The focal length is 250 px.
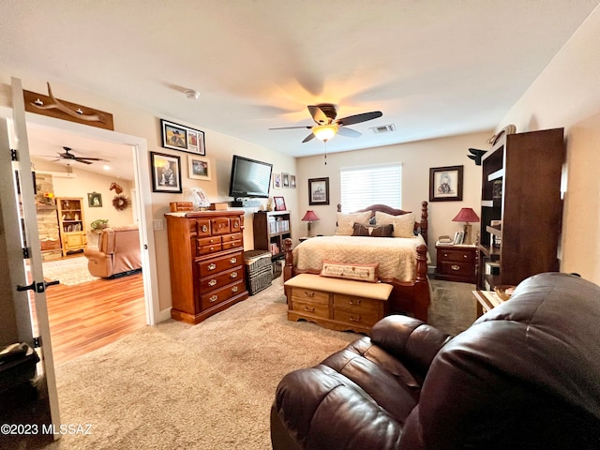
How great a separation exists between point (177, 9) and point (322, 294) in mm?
2578

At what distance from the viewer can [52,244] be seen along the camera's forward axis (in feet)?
23.8

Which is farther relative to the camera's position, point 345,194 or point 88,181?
point 88,181

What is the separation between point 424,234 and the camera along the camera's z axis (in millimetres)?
4586

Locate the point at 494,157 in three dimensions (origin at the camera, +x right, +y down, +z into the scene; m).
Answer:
(2.14, -0.74, 2.75)

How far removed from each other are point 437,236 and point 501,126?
78.0 inches

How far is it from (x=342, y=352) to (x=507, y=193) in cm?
173

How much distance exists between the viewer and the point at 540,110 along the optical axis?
227cm

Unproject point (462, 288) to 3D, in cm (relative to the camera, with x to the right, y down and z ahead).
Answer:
(250, 97, 384)

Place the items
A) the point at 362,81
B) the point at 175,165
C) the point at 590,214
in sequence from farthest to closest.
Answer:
1. the point at 175,165
2. the point at 362,81
3. the point at 590,214

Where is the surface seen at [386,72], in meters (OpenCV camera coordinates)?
(0.76, -1.33, 2.18)

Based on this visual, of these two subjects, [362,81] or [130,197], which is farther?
[130,197]

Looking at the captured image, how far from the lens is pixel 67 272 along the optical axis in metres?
5.38

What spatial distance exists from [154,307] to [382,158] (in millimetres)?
4585

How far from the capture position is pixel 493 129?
4.02 meters

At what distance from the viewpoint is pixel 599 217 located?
151 cm

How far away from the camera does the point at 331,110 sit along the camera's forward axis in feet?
8.59

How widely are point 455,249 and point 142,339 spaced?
4535 millimetres

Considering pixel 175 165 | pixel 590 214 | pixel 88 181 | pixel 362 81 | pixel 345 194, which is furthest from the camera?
pixel 88 181

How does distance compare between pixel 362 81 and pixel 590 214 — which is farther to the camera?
pixel 362 81

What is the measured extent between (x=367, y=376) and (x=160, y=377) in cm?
172

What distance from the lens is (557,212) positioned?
1.81 meters

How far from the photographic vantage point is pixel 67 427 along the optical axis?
159cm
